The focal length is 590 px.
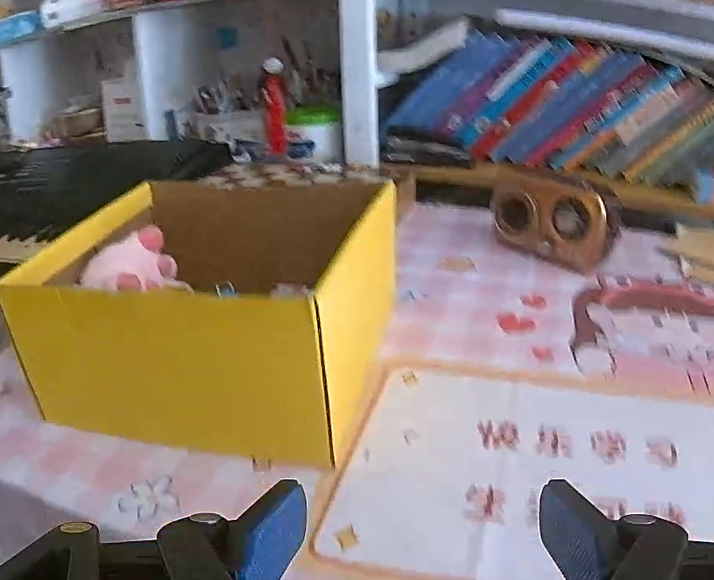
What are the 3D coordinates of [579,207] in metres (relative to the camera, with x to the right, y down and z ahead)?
(0.222, -0.087, 0.564)

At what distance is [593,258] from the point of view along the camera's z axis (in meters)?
0.571

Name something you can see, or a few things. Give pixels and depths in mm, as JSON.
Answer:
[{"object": "brown retro radio", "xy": [549, 217], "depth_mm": 591}, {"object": "printed desk mat", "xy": [640, 475], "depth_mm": 329}, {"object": "pink plush paw", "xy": [129, 269], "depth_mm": 428}, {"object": "yellow cardboard box", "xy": [189, 364], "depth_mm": 338}]

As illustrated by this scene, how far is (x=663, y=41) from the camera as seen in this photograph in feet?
2.133

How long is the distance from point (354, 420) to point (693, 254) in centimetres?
46.7

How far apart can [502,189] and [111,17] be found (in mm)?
752

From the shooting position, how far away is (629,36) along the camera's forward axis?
66.3 centimetres

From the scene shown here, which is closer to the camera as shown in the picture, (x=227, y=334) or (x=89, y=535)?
(x=89, y=535)

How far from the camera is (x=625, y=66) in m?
0.701

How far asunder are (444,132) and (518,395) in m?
0.513

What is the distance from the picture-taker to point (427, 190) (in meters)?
0.826

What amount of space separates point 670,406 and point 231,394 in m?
0.309

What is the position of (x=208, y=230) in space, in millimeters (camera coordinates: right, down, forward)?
(-138, -56, 539)

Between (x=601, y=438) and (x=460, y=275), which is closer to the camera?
(x=601, y=438)

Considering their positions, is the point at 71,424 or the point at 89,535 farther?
the point at 71,424

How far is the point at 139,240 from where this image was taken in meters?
0.452

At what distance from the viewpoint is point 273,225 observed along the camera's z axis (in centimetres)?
52.1

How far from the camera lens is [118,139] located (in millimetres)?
1045
